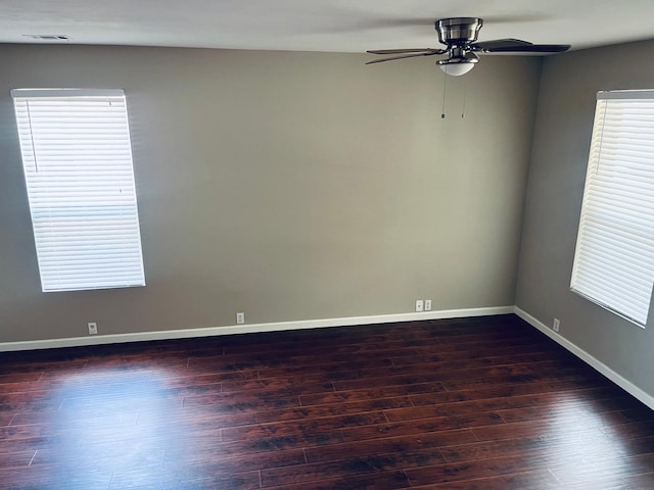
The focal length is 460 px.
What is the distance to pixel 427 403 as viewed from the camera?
11.3 feet

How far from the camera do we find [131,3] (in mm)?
2102

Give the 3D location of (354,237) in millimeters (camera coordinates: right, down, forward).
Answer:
(265, -75, 4484)

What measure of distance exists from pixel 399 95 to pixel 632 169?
6.50 ft

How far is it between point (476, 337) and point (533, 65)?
2663mm

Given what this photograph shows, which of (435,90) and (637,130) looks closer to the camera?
(637,130)

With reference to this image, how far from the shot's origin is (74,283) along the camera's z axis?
4129 millimetres

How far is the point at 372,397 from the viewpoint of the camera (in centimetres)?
352

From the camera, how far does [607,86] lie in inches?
142

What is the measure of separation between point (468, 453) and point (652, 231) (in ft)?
6.81

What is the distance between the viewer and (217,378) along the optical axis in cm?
377

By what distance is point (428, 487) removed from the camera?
8.74ft

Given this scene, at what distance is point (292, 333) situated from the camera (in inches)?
179

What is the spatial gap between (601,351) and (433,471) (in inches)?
78.4

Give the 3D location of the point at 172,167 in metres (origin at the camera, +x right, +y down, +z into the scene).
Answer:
(-1.36, -0.68, 4.02)

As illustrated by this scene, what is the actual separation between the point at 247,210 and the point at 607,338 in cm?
325

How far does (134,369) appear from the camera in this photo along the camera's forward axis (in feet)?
12.8

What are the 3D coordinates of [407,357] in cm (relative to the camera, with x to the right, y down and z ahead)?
(72, 101, 411)

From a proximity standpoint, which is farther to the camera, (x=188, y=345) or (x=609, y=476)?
(x=188, y=345)

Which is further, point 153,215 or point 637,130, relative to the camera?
point 153,215

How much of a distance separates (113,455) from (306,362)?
164cm

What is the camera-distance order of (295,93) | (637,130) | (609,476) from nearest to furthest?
1. (609,476)
2. (637,130)
3. (295,93)

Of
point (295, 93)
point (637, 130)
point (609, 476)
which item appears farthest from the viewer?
point (295, 93)
